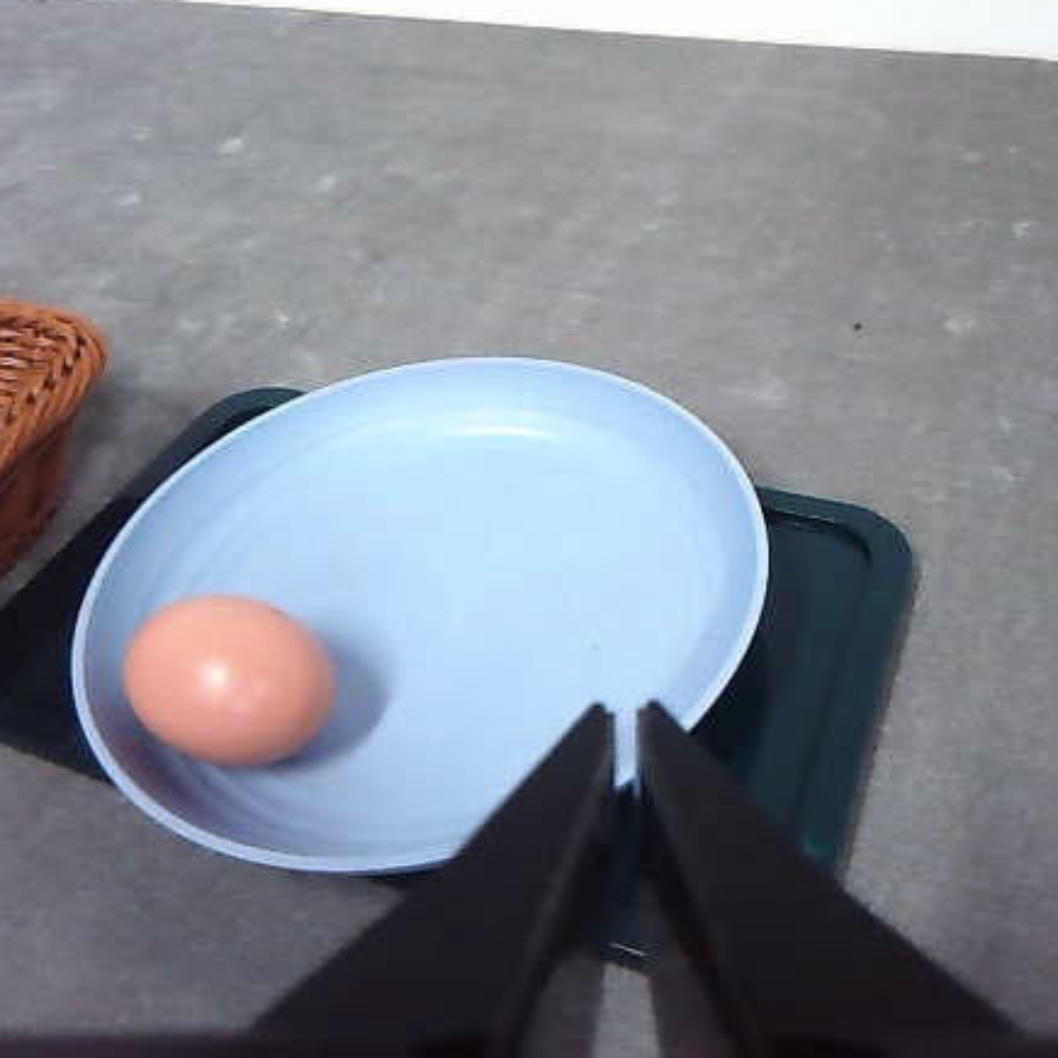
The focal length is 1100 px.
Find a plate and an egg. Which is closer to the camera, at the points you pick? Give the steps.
Plate: at (516, 541), depth ≈ 36.1 cm
Egg: at (229, 679), depth ≈ 27.9 cm
Depths: 27.9 < 36.1
Closer: egg
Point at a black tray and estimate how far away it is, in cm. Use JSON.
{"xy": [791, 723], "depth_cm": 30.9}
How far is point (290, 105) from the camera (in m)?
0.66
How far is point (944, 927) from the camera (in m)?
0.27
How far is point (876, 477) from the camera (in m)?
0.39
